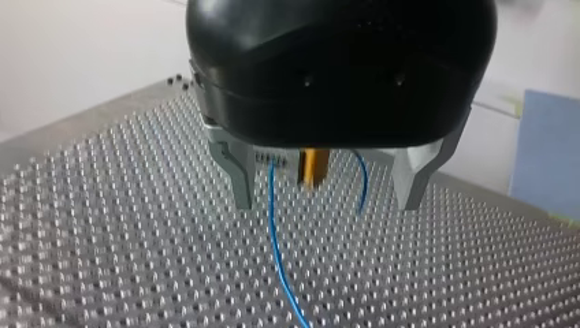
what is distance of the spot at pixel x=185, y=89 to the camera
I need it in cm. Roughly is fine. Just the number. 75
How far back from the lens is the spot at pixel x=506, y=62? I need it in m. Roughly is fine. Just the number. 1.09
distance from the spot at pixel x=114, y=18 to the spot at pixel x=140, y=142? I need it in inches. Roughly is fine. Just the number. 37
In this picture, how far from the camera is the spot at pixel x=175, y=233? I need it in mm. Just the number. 419
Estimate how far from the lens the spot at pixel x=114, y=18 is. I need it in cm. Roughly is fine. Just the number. 131
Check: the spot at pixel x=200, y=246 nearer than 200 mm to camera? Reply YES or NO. NO
